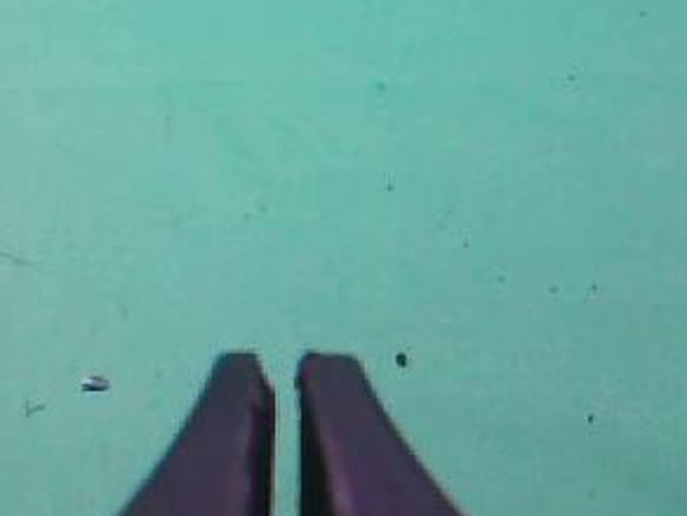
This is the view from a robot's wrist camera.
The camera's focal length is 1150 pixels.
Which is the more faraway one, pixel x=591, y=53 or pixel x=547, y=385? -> pixel x=591, y=53
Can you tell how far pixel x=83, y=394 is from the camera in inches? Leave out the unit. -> 11.1
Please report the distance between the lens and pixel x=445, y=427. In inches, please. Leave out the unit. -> 10.9
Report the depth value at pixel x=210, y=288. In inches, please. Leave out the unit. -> 12.1
